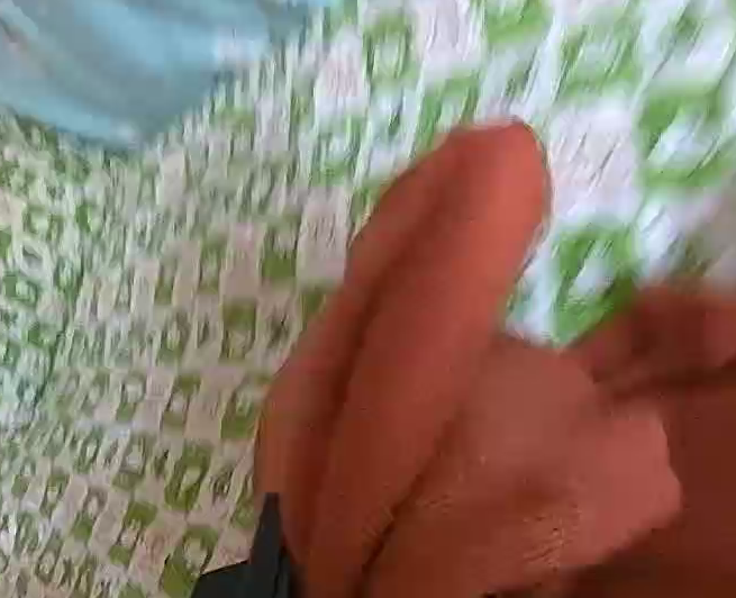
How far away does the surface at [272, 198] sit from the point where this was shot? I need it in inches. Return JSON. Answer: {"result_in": 16.9}
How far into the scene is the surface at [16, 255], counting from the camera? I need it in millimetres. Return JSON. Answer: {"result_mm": 647}
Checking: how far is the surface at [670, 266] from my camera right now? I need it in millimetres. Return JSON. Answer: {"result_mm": 234}
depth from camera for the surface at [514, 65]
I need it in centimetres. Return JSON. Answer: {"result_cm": 30.7}
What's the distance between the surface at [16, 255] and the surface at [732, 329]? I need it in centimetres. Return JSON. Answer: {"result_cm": 65.8}
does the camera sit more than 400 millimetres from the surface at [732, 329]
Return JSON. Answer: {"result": false}
